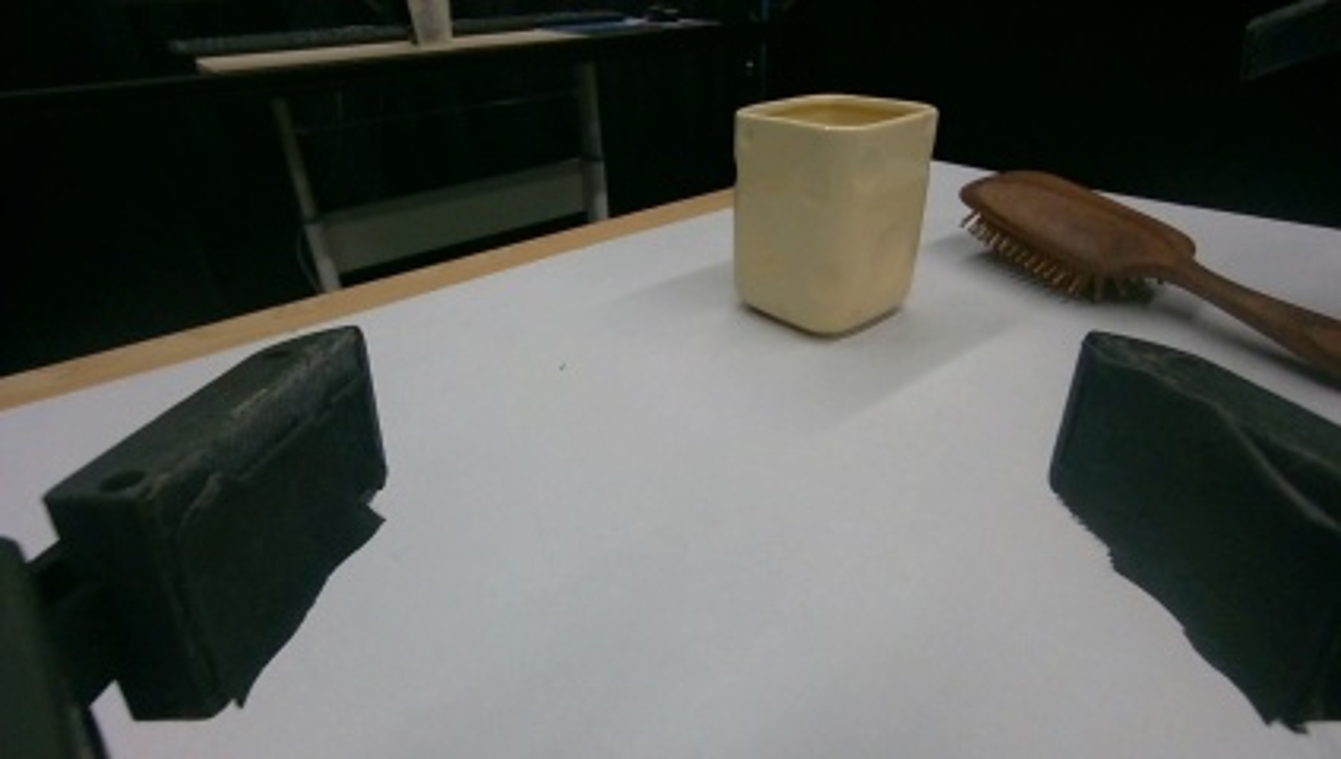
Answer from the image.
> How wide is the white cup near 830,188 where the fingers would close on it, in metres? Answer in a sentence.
That'd be about 0.095 m.
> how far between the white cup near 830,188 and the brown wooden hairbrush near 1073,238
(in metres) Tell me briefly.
Approximately 0.168 m.
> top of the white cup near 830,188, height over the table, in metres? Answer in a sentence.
It reaches 0.110 m.
